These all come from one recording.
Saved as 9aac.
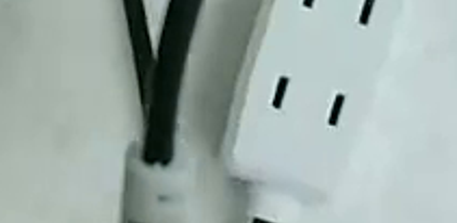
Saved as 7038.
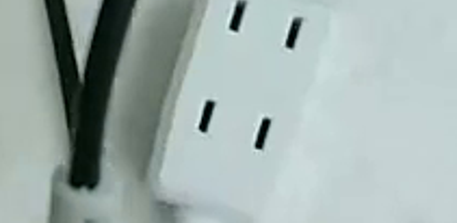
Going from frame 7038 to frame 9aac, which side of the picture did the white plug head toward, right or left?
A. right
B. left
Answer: A
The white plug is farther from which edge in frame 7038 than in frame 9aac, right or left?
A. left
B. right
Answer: B
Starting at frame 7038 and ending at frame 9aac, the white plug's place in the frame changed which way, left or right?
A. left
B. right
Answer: B
